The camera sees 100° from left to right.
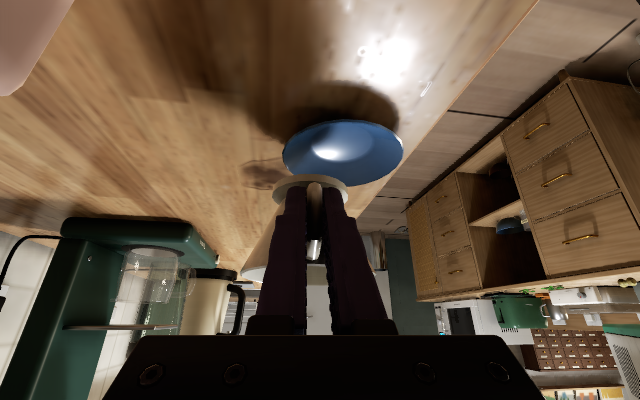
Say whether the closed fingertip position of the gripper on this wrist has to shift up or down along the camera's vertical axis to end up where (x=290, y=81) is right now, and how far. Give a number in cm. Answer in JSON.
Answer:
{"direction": "up", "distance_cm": 8.0}

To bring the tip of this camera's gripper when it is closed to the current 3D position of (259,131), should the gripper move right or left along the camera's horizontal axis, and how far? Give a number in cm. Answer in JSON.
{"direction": "left", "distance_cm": 4.8}

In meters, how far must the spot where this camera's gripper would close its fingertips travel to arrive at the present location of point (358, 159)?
0.109

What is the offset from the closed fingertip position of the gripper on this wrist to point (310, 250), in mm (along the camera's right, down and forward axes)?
(-1, 28, -20)

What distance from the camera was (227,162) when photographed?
0.277 m

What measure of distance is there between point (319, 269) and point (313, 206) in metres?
0.112

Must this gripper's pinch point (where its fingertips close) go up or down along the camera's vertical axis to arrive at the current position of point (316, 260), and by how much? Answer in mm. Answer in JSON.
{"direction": "down", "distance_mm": 36}

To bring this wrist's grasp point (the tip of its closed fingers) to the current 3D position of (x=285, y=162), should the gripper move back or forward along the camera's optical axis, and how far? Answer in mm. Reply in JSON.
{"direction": "forward", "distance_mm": 70}

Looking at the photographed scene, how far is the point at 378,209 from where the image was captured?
2816 mm

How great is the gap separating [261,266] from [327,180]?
79mm

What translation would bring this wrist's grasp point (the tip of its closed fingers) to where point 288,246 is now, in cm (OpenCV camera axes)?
(-0.8, 1.9, -6.3)

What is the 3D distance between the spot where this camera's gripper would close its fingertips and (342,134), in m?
0.085

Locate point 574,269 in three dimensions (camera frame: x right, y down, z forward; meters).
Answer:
(1.041, 0.284, 1.104)

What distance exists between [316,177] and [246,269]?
0.081m

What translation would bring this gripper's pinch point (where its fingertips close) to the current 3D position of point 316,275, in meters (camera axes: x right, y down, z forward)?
(0.001, 0.069, 0.076)

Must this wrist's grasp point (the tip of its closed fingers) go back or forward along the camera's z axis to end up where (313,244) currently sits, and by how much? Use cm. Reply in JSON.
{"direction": "back", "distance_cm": 2.7}

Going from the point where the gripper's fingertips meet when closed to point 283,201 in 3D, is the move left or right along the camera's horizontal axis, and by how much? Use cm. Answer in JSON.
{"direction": "left", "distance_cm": 2.4}

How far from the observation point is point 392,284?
352.6cm

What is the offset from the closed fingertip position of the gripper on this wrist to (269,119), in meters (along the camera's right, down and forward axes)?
(-0.037, -0.064, 0.049)

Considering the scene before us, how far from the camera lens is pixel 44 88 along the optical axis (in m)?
0.189
